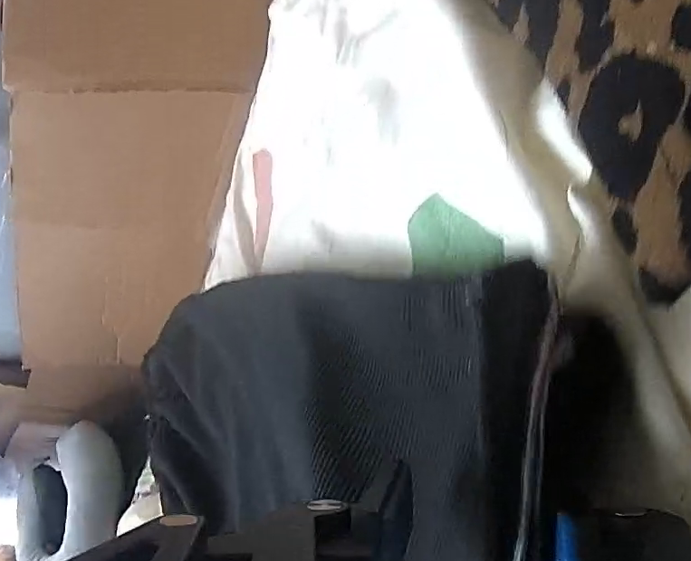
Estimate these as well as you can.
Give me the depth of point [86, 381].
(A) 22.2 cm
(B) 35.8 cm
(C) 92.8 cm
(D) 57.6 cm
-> (C) 92.8 cm
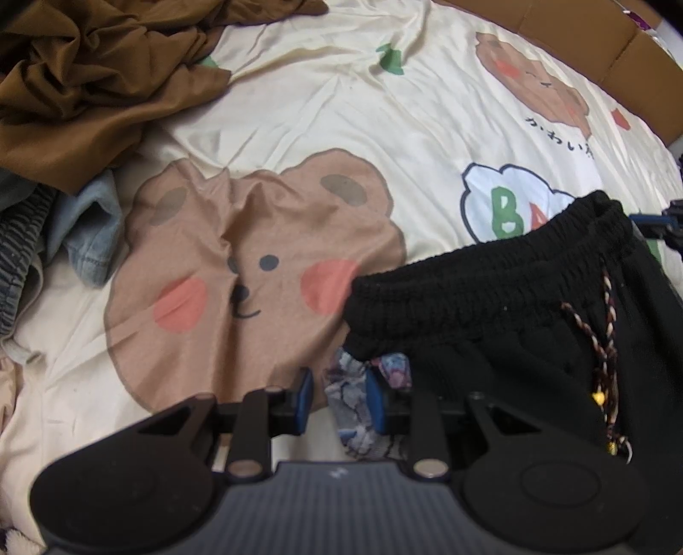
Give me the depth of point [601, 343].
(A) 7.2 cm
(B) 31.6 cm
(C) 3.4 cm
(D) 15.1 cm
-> (D) 15.1 cm
